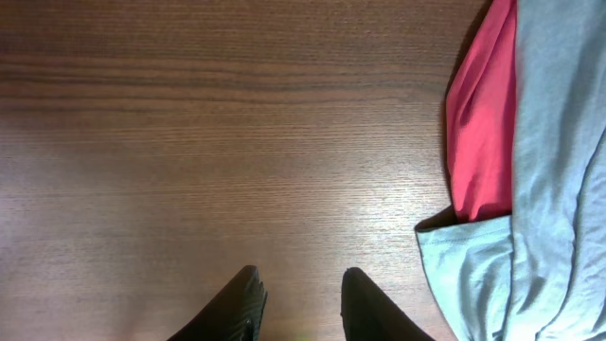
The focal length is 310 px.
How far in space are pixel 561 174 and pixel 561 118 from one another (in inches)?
1.81

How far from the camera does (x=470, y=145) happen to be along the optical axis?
23.8cm

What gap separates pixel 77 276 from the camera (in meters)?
0.277

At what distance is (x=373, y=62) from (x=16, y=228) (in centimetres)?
31.8

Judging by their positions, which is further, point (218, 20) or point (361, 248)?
point (361, 248)

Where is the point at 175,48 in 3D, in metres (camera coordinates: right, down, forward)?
(-0.085, -0.082, 0.208)

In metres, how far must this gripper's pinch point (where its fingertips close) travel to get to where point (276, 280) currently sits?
0.218

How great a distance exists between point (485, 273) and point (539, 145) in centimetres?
12.9

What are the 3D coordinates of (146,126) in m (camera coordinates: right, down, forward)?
(-0.115, -0.032, 0.228)

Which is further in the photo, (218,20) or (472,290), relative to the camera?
(472,290)

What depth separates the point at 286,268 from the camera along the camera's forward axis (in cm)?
29.3

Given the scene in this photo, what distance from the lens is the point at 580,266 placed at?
27.2 cm

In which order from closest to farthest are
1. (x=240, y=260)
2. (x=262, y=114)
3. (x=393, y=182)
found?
(x=262, y=114) → (x=393, y=182) → (x=240, y=260)

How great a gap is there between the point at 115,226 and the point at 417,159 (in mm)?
261

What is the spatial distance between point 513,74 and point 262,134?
0.191 metres

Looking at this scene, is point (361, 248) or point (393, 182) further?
point (361, 248)

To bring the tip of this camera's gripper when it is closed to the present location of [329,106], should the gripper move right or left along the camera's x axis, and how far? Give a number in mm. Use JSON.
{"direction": "right", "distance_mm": 22}

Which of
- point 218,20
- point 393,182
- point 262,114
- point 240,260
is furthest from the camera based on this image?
point 240,260

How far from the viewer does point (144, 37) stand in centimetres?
20.4

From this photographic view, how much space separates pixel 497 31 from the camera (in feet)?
0.693

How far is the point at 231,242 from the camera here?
27.6cm

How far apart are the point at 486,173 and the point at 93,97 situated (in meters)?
0.308

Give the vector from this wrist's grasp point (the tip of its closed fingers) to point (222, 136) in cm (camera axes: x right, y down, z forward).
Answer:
(-6.0, -6.0, 14.1)

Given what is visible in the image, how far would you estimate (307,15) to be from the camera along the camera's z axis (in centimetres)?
20.7

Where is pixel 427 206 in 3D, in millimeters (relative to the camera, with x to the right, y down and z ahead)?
(115, 34, 277)

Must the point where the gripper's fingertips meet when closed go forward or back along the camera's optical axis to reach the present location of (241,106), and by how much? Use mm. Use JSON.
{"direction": "forward", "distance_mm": 133}

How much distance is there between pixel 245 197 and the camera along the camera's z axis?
259 mm
